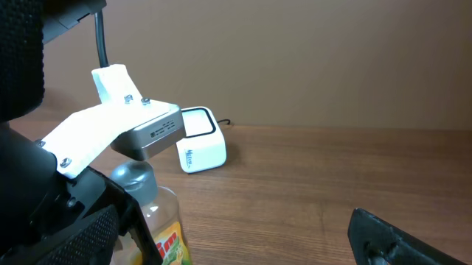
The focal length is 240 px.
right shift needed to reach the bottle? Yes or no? No.
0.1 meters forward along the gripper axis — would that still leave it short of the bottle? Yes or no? No.
